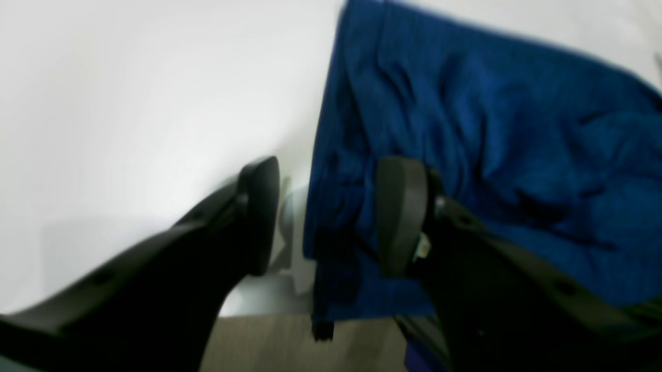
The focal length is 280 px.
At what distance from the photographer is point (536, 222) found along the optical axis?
0.176m

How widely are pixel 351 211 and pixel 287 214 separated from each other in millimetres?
34

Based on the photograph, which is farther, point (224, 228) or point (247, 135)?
point (247, 135)

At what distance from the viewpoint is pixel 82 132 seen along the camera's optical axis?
12.8 centimetres

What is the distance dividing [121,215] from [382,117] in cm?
13.9

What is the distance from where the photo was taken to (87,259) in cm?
13.3

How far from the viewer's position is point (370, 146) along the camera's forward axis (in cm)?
15.0

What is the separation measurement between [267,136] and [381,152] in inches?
2.39

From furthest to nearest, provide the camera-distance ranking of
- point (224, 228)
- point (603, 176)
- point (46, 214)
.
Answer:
point (603, 176), point (46, 214), point (224, 228)

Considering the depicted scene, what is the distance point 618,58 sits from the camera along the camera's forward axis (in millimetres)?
190

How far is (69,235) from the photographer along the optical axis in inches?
5.15

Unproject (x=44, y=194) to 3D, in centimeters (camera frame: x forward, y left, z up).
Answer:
(12.7, 13.4, -0.2)

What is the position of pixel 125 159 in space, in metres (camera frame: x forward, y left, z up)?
(0.132, 0.100, 0.014)

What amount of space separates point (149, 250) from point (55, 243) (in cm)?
11.5

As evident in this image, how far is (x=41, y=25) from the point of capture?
121mm

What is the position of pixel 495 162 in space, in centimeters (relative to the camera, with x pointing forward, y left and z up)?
(16.9, -9.6, 1.6)

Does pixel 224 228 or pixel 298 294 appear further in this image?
pixel 298 294

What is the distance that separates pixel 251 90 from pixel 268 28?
0.032m

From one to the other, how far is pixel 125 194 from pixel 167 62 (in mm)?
66

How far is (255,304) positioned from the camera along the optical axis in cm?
15.2

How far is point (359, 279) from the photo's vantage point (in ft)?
0.466

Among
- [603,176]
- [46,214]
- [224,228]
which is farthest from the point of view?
[603,176]

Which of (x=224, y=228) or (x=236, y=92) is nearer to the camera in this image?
(x=224, y=228)
